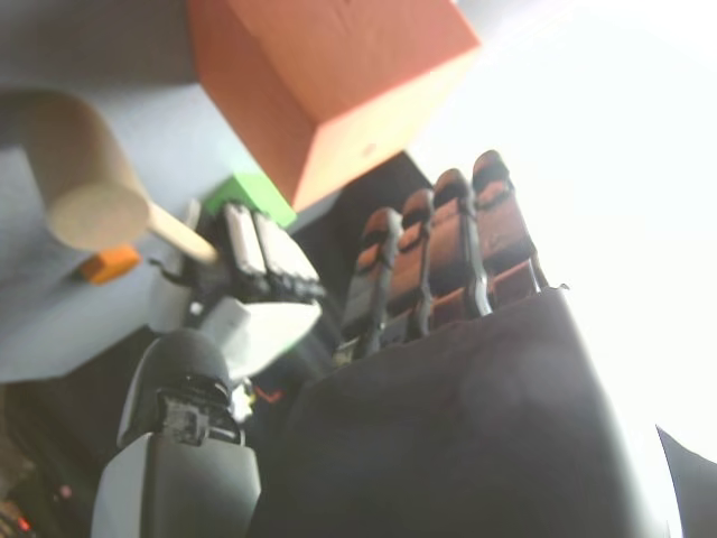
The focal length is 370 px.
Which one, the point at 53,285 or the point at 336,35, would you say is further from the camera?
the point at 53,285

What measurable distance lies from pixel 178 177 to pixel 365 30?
0.801ft

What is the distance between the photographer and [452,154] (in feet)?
2.133

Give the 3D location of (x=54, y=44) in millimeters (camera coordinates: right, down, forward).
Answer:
(-152, -112, 164)

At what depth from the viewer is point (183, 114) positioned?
0.269 m

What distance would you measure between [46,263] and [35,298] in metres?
0.069

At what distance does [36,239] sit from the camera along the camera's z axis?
0.277 metres

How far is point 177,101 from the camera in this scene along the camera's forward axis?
25.3 cm

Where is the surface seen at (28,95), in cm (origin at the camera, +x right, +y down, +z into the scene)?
(-17.6, -9.4, 17.7)

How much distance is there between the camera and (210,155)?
34.0 centimetres

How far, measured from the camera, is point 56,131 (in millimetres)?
173

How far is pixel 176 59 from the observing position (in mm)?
222

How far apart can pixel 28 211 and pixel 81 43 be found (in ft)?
0.452

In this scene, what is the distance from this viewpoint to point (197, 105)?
0.891ft

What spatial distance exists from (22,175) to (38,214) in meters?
0.049

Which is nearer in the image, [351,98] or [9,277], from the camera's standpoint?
[351,98]

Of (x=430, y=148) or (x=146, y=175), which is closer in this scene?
(x=146, y=175)

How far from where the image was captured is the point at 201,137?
307 mm

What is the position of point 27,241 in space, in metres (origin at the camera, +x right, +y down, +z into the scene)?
(-0.269, -0.034, 0.273)

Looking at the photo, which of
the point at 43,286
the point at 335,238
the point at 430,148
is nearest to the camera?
the point at 43,286

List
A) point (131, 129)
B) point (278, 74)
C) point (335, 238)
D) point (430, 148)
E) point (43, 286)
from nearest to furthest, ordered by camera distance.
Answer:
1. point (278, 74)
2. point (131, 129)
3. point (43, 286)
4. point (430, 148)
5. point (335, 238)

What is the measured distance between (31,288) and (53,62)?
259 mm

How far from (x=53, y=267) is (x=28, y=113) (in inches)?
8.01
